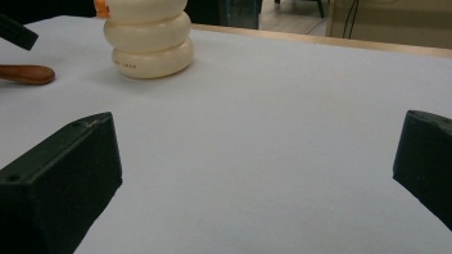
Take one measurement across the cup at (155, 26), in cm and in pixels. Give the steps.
Real size: about 10.0 cm
Opposite edges: (104, 34), (190, 22)
Size in pixels = sqrt((190 - 104)^2 + (34 - 22)^2) = 87 px
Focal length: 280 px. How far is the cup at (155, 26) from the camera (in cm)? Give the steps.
Depth = focal length * real size / size in pixels = 280 * 10.0 / 87 = 32.2 cm
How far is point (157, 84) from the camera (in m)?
0.329
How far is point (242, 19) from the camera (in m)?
1.900
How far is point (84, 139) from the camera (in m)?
0.068
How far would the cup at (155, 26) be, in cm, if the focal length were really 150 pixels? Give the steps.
Depth = focal length * real size / size in pixels = 150 * 10.0 / 87 = 17.2 cm
